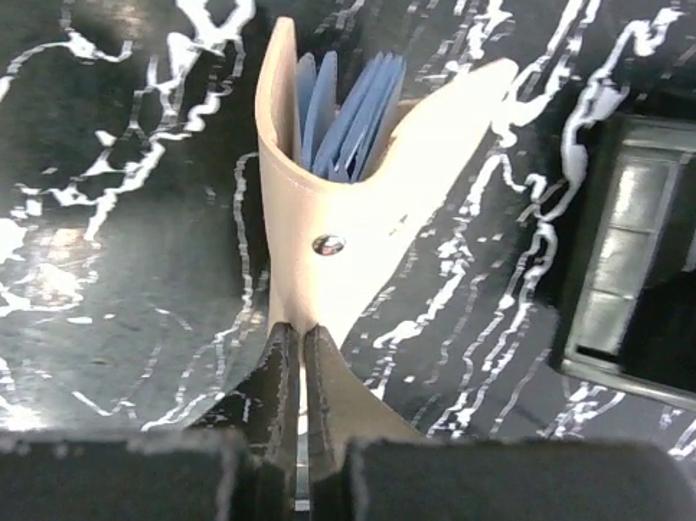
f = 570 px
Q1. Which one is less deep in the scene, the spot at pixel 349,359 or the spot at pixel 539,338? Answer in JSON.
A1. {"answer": "spot at pixel 349,359"}

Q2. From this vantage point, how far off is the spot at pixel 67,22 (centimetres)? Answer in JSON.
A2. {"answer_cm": 14.4}

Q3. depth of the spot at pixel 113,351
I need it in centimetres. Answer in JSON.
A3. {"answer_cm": 19.2}

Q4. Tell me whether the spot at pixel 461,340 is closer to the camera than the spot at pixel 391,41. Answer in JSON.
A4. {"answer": false}

